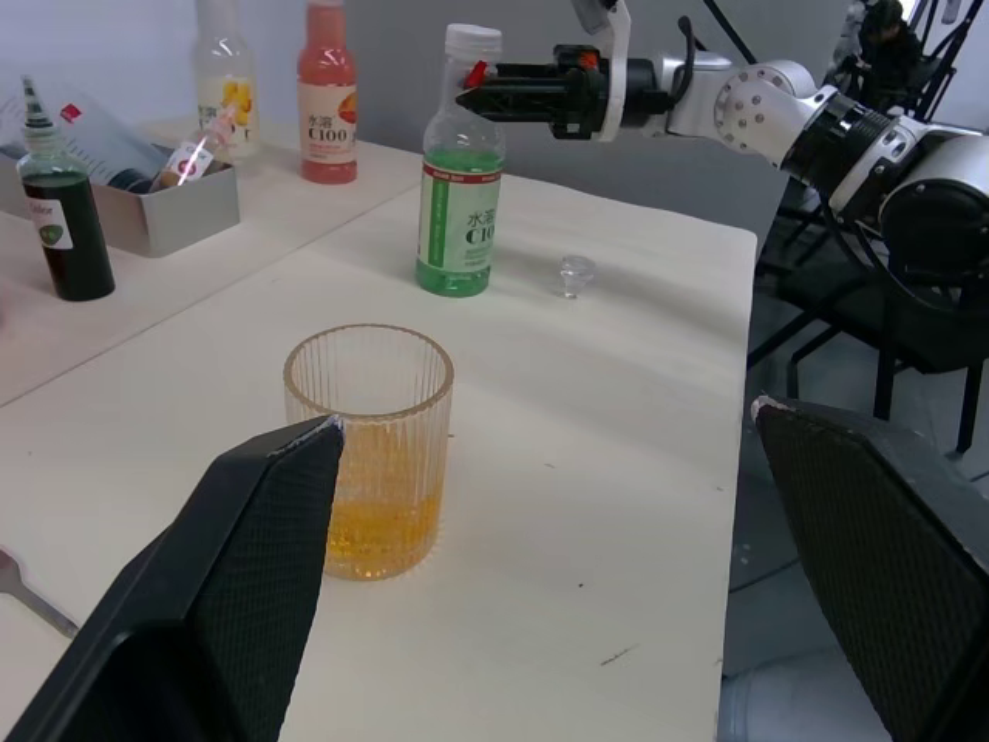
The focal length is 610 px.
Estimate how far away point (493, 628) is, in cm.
26.0
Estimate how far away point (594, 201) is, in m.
0.743
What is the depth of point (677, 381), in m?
0.435
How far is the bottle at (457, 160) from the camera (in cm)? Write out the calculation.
Real span ≈ 5.9 cm
Endpoints: (424, 158), (503, 163)
Apparent span = √((503 - 424)² + (163 - 158)²) = 79 px
Distance from the camera = focal length · real span / apparent span = 610 · 5.9 / 79 = 45.6 cm
